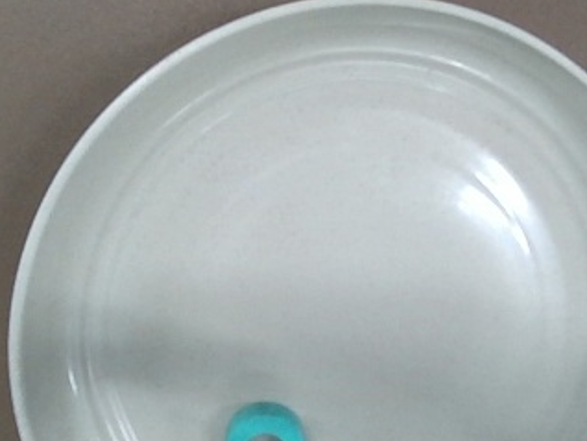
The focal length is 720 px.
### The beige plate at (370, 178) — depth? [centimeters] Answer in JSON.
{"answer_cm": 21.8}

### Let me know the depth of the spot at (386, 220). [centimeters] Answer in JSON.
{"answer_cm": 22.0}

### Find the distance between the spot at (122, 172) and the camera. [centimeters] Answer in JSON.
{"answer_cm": 20.2}

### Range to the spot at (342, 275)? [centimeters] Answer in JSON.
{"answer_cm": 22.1}

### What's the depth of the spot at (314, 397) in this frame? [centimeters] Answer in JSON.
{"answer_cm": 22.6}

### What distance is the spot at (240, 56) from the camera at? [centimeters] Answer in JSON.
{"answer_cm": 19.7}

